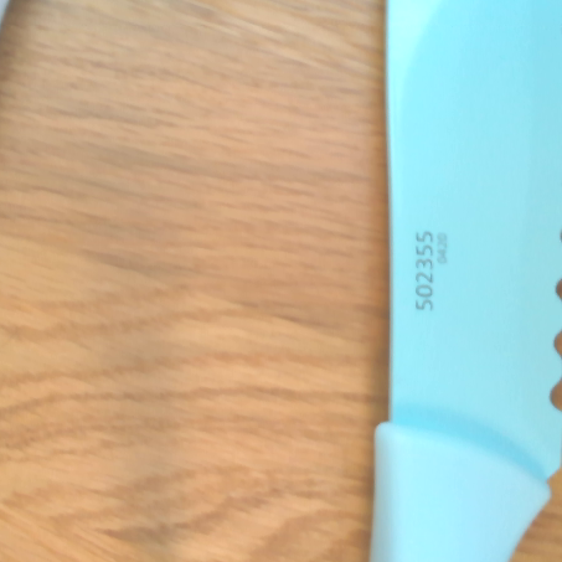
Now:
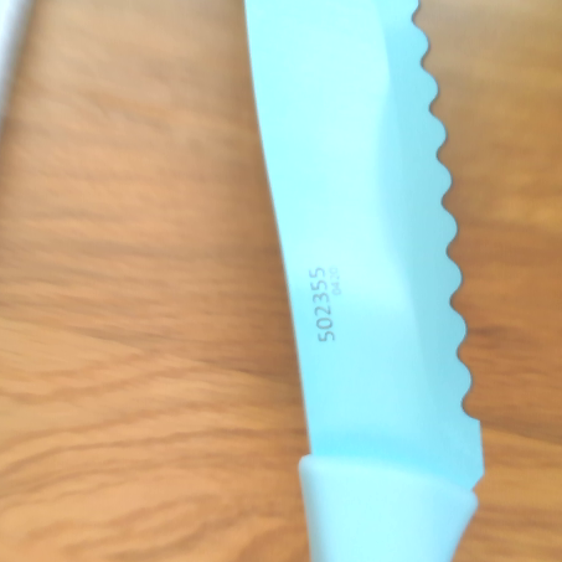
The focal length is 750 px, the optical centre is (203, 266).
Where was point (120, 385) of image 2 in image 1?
[138, 324]
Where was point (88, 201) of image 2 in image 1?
[115, 98]
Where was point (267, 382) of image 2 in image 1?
[316, 335]
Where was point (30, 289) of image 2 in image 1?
[35, 200]
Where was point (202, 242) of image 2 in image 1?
[250, 159]
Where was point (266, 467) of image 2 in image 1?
[307, 437]
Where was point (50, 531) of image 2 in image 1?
[38, 496]
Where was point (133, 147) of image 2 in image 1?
[174, 36]
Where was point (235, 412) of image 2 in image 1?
[274, 368]
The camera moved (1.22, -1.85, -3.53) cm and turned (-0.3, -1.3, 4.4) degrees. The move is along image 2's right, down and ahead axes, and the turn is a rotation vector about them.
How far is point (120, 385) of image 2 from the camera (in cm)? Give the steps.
Match in image 1: (138, 324)
Lens distortion: small
Without the rotation = (138, 324) rotated by (0.3, 1.3, -4.4) degrees = (160, 324)
Disparity in y = 324 - 385 = -61 px
Pixels from centre = 324 - 266 = 58 px
Depth = (focal length * move down - pixels from centre * move ahead) / disparity = (750 * (-1.85) - 58 * (-3.53)) / (-61) = (-1387.5 - (-204.74)) / (-61) = -1182.76 / (-61) = 19.4 cm
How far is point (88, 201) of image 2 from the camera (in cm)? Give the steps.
Match in image 1: (115, 98)
Lens distortion: small
Without the rotation = (115, 98) rotated by (0.3, 1.3, -4.4) degrees = (119, 101)
Disparity in y = 101 - 201 = -100 px
Pixels from centre = 101 - 266 = -165 px
Depth = (focal length * move down - pixels from centre * move ahead) / disparity = (750 * (-1.85) - (-165) * (-3.53)) / (-100) = (-1387.5 - 582.45) / (-100) = -1969.95 / (-100) = 19.7 cm
